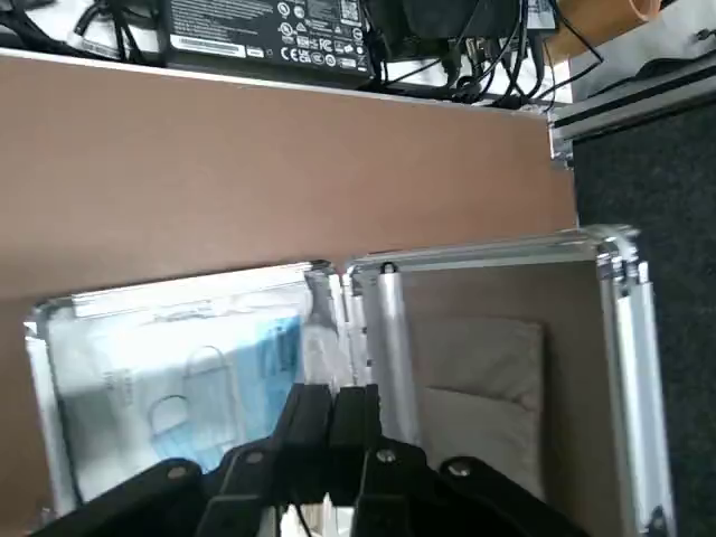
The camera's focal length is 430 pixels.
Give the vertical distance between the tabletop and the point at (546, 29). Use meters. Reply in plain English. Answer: It's 0.046 m up.
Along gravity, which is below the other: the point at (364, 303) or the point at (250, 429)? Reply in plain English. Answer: It's the point at (250, 429).
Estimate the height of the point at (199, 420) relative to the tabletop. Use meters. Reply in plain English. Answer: Its height is 0.095 m.
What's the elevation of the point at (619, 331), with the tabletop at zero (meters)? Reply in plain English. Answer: It's 0.280 m up.
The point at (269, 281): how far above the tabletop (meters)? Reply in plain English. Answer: It's 0.109 m up.
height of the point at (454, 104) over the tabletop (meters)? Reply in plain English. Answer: It's 0.000 m up.
